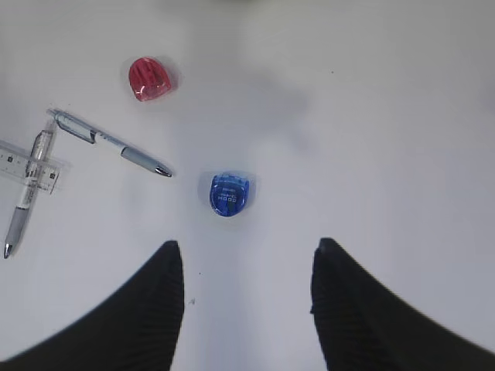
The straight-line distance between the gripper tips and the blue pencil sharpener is 9.8 inches.
